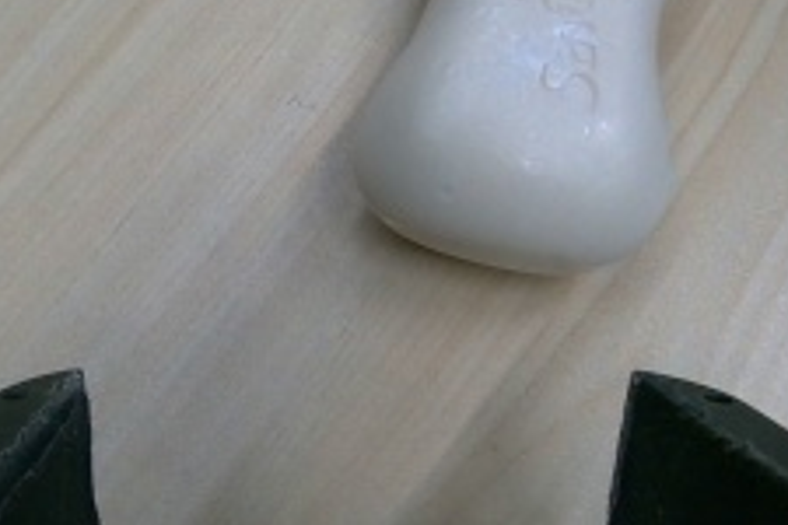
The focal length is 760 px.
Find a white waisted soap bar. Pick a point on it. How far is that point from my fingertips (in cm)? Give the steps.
Where the fingertips would meet: at (352, 421), depth: about 11.4 cm
White waisted soap bar: at (513, 131), depth: about 11.5 cm
Forward = object depth - fingertip depth = 11.5 - 11.4 = 0.1 cm
Right of the fingertips: about 2.5 cm
Down from the fingertips: about -4.4 cm
Total distance = sqrt(forward^2 + right^2 + down^2) = sqrt(0.1^2 + 2.5^2 + (-4.4)^2) = 5.1 cm
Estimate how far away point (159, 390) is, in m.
0.140
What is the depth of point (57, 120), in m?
0.155
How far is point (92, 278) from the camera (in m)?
0.146
